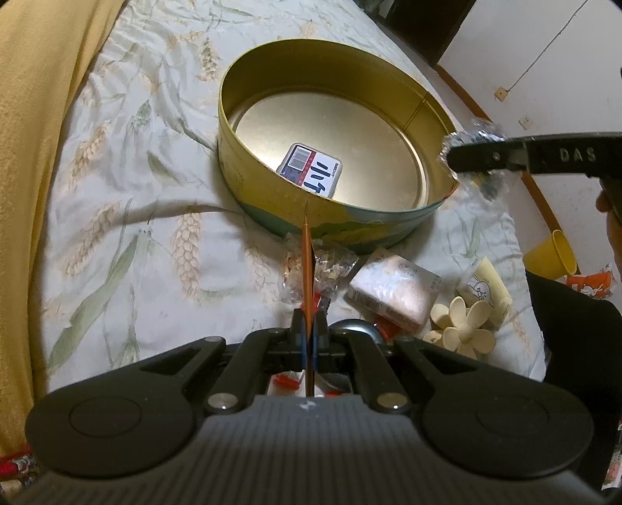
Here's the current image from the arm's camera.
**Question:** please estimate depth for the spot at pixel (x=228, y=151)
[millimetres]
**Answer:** About 226 millimetres from the camera.

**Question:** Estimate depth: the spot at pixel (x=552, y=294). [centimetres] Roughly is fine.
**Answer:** The depth is 37 centimetres.

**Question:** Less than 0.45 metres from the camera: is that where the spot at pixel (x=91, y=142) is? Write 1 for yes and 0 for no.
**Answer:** 1

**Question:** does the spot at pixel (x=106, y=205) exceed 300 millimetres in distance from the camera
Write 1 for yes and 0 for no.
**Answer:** 0

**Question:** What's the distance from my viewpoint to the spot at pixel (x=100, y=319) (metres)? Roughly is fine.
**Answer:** Close to 0.18 metres.

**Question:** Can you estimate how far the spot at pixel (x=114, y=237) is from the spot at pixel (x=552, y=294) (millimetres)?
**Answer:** ~624 millimetres

